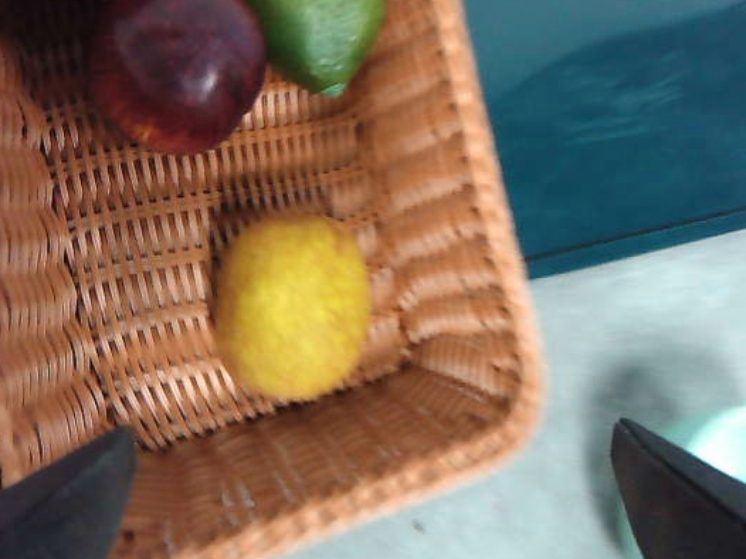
Operator: Using the camera axes x forward, y left, z up, what are the x, y, z coordinates of the yellowish fruit in centimeters?
Robot: (23.0, 3.1, -0.7)
